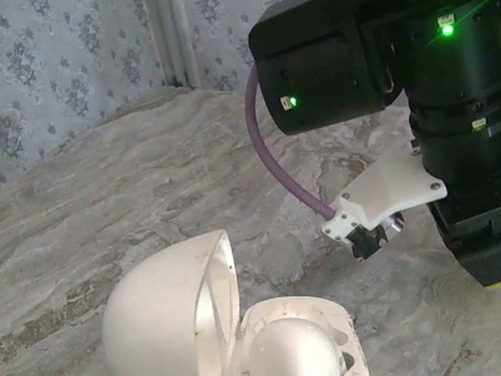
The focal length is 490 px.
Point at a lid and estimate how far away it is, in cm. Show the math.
Position in the image: (171, 316)
Endpoints: (104, 323), (234, 337)
Size in the image = √((234 - 104)² + (337 - 323)²) = 131 px
True size ≈ 1.7 cm
Depth = focal length × true size / size in the image = 490 × 1.7 / 131 = 6.4 cm
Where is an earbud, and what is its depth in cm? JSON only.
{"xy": [295, 369], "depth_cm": 6.2}
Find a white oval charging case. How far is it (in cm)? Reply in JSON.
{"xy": [177, 350], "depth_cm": 5.8}
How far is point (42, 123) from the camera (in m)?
0.594
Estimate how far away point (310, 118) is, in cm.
25.5
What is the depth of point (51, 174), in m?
0.554
